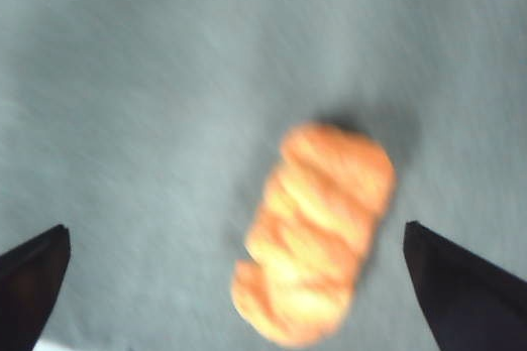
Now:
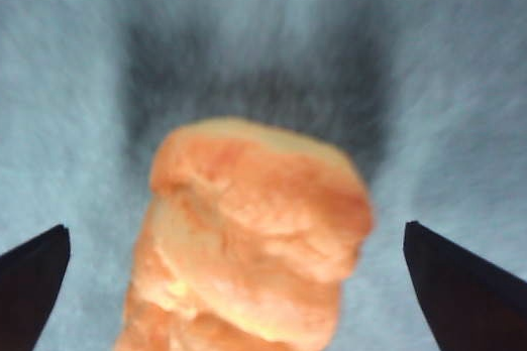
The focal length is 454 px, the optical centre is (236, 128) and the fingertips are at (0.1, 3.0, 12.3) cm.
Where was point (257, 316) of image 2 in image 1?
[328, 212]
